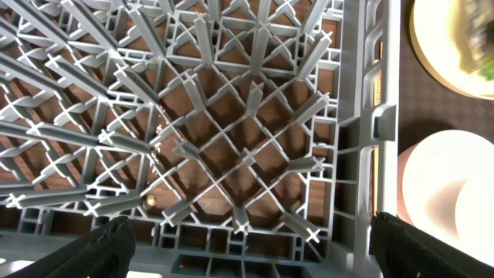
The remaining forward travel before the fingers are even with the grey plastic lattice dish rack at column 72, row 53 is 20.9 cm.
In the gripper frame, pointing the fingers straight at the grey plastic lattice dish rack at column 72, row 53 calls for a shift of 18.9 cm to the left and 3.8 cm up.
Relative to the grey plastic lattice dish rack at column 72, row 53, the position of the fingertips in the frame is lower.
